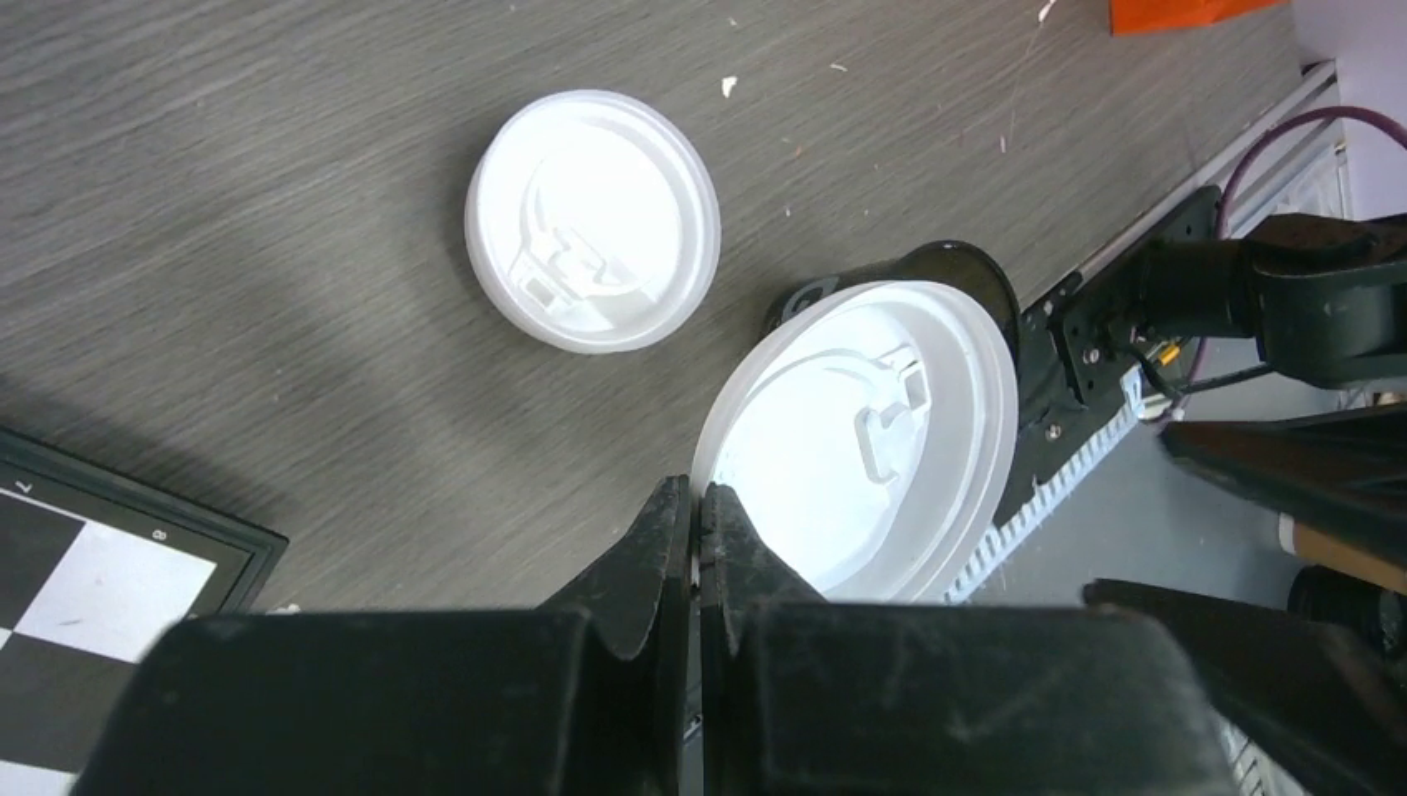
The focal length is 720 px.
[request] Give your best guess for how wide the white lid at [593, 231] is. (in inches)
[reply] 3.6
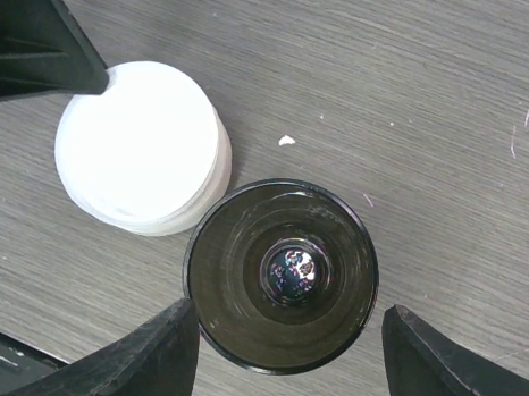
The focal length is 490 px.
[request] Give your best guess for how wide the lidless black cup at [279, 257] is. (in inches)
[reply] 3.4
